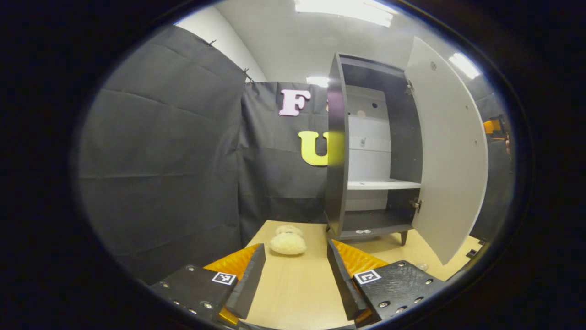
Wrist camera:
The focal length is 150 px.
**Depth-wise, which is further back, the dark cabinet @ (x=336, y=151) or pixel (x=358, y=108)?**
Pixel (x=358, y=108)

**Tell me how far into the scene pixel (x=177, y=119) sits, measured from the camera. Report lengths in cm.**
57.7 centimeters

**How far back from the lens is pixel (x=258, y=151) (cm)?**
110.4 centimeters

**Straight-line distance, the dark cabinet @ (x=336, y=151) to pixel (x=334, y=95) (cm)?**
29.9 centimeters

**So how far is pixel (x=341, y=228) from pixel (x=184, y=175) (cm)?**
81.1 centimeters

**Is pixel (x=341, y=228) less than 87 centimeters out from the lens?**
Yep

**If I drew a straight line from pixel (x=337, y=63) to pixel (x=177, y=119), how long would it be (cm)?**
86.0 centimeters

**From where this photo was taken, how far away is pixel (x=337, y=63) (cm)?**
47.1 centimeters

